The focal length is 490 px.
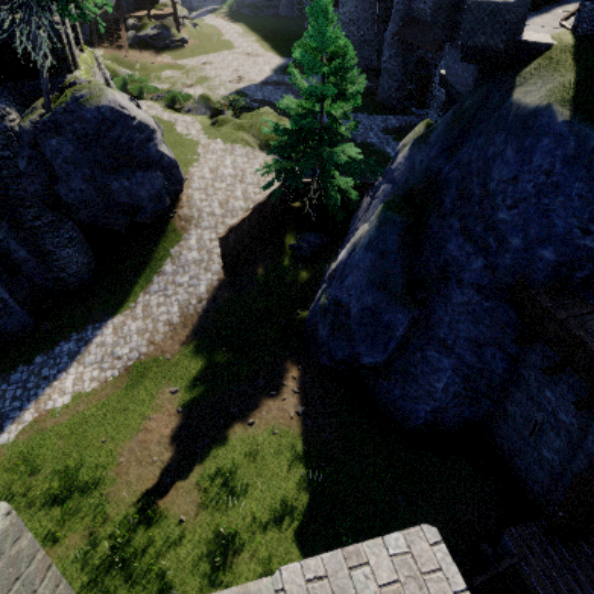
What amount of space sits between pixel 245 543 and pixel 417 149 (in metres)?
13.1

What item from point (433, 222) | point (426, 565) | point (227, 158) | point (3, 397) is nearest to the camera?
point (426, 565)

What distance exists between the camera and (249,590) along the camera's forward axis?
2752mm

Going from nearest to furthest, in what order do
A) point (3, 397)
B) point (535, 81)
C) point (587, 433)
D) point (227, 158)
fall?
point (587, 433)
point (535, 81)
point (3, 397)
point (227, 158)

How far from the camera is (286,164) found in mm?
22622

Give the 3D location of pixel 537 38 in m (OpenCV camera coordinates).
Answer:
(6.87, -7.48, 13.90)

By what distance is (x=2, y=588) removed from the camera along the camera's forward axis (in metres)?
2.38

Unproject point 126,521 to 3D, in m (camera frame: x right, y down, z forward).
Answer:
(-4.80, 6.22, 13.84)

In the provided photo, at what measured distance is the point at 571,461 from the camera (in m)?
12.5

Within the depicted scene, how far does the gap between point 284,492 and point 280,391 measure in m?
3.74

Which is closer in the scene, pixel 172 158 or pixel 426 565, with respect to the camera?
pixel 426 565

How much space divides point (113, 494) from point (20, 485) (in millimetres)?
3009

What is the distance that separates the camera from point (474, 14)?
13.9 m

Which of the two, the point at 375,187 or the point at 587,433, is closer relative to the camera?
the point at 587,433

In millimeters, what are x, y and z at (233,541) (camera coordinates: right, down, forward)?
(-1778, 6533, 13607)

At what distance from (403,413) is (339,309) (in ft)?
13.1

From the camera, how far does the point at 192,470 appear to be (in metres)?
15.2

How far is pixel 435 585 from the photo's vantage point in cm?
281

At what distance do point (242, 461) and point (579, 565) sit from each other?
8.94m

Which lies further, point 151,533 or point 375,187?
point 375,187

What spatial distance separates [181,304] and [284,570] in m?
18.0

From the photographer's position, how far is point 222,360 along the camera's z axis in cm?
1874

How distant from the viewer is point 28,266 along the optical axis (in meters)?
19.8
